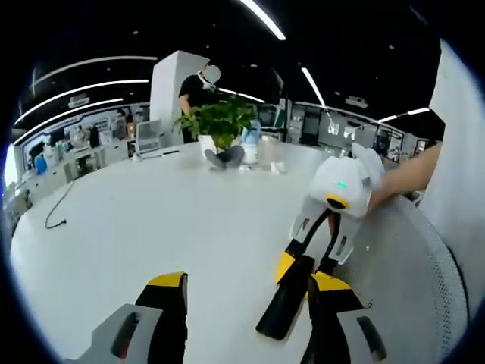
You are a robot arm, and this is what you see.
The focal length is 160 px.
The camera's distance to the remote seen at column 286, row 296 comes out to 7.2 inches.
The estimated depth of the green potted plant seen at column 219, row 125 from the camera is 24.7 inches.
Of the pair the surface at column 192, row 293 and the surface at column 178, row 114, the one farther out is the surface at column 178, row 114.
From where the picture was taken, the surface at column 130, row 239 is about 10.0 inches away.
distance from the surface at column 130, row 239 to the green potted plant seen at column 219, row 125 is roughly 21.8 inches
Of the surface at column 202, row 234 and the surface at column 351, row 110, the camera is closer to the surface at column 202, row 234.
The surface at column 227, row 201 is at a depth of 16.7 inches.
